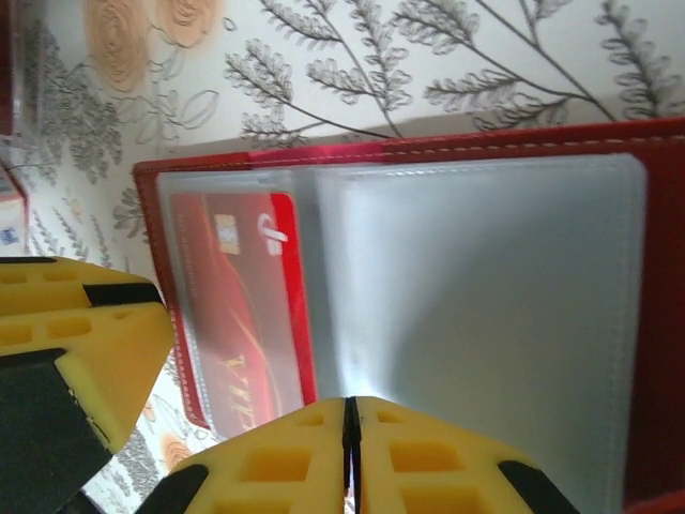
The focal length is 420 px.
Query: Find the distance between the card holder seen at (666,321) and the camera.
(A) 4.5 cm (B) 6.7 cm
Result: B
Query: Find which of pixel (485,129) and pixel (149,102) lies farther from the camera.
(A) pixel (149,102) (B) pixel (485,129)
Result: A
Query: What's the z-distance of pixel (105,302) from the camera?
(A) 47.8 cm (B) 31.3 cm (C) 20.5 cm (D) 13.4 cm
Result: D
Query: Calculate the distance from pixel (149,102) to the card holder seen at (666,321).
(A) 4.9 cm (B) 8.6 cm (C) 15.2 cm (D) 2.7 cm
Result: C
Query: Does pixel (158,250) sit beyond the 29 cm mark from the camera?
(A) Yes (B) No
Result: B
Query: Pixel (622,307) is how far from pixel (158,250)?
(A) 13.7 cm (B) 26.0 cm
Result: A
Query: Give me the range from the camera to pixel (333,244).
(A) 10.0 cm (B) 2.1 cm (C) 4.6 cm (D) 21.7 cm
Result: A
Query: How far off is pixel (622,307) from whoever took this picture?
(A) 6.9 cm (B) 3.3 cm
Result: A
